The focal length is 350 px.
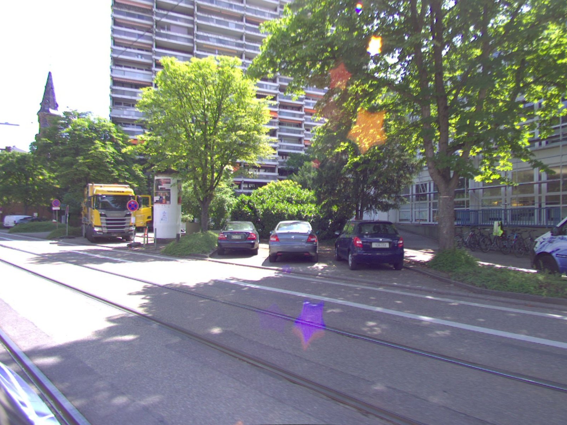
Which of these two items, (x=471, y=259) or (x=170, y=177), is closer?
(x=471, y=259)

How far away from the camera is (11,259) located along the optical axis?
47.1 ft

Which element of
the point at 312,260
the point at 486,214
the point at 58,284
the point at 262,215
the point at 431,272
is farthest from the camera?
the point at 262,215

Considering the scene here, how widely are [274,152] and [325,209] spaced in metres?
4.86

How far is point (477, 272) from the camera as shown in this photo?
8.37 metres

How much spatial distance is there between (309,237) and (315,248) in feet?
1.40

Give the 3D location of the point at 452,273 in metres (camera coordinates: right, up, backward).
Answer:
(4.71, -1.65, -9.63)

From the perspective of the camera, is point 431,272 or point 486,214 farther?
point 486,214

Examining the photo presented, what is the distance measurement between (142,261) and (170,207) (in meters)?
7.33

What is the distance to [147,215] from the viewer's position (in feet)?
79.4

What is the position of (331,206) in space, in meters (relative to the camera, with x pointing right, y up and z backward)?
(2.46, 0.30, -17.83)

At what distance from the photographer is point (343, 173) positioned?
14.6 metres

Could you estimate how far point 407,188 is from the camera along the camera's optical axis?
16.5m

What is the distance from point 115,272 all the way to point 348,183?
34.5 feet

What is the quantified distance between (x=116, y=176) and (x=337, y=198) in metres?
21.2

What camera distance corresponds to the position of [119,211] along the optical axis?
75.6 ft

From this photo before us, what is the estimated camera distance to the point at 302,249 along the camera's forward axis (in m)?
11.8

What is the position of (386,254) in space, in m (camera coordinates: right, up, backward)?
(2.96, -1.17, -10.06)

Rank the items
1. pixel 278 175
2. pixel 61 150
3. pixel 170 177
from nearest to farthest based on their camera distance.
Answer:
pixel 170 177, pixel 61 150, pixel 278 175

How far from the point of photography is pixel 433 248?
58.0 feet

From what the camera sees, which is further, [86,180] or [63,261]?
[86,180]

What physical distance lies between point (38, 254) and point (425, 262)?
1707cm

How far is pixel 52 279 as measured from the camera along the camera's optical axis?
9.38 metres
